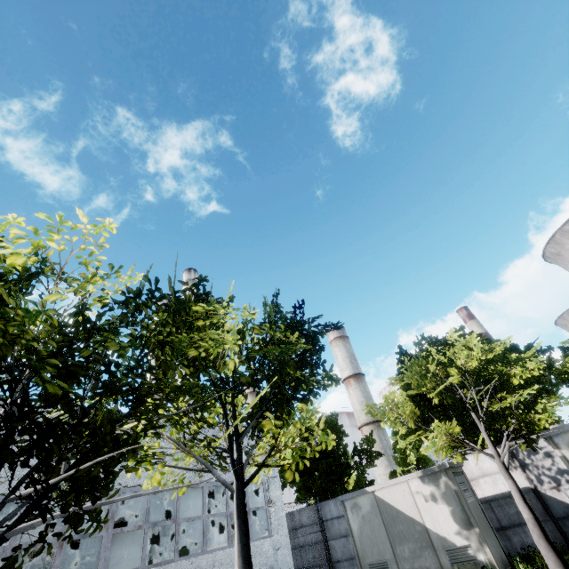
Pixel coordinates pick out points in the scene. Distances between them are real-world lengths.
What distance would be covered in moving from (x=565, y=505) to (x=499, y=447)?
8.58 ft

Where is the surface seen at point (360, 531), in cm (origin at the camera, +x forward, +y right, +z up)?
(1270, 339, -1101)

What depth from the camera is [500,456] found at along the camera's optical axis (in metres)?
10.2

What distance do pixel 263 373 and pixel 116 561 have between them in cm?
1893

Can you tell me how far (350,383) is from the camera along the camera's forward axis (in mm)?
67750

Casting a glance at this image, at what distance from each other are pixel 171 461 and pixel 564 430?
50.1ft

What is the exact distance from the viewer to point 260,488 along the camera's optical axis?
1702 centimetres

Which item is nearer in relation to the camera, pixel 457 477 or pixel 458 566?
pixel 458 566

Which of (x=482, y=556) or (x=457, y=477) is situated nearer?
(x=482, y=556)

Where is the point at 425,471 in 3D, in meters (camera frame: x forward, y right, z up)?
(11.90, 5.89, -7.83)

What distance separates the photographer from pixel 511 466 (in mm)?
13000

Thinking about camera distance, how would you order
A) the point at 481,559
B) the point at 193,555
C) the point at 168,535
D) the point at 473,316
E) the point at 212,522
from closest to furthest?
the point at 481,559 < the point at 193,555 < the point at 212,522 < the point at 168,535 < the point at 473,316

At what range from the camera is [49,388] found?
4.13m

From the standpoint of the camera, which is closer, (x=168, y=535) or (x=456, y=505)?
(x=456, y=505)

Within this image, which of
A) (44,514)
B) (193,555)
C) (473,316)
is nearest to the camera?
(44,514)

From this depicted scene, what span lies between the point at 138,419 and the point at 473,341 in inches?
440

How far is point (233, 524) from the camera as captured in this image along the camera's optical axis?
17.3 m

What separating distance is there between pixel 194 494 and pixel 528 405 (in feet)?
69.9

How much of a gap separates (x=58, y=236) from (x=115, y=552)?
1270 inches

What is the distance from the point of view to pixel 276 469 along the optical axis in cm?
1684

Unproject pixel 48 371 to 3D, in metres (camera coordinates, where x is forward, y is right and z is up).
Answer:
(5.02, -4.16, -1.53)

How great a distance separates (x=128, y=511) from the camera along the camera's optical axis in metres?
25.0

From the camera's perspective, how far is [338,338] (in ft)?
247
